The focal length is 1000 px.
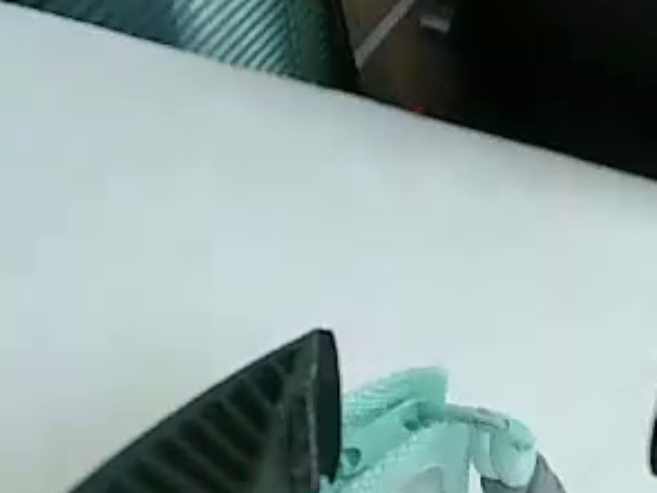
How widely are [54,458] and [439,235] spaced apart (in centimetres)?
19.4

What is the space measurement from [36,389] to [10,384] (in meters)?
0.01

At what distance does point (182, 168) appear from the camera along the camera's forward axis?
0.52m

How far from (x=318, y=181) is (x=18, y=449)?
0.609ft

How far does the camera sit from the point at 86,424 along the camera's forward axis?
427mm

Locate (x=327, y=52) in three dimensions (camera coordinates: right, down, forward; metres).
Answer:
(-0.002, -0.280, 1.446)

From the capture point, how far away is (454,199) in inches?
19.38

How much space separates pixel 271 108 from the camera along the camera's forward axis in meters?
0.55

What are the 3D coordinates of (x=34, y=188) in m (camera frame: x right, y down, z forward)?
(-0.147, -0.030, 0.521)

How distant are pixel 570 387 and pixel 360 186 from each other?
0.15 m

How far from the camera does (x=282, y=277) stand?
46.9cm

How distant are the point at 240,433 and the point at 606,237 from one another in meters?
0.38

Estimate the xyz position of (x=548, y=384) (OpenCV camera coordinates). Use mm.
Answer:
(92, 58, 419)

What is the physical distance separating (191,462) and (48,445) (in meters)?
0.34

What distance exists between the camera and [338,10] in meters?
1.39

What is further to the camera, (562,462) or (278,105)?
(278,105)

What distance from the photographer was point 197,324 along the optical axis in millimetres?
455

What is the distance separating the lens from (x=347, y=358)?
43.7cm

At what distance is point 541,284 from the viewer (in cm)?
45.4
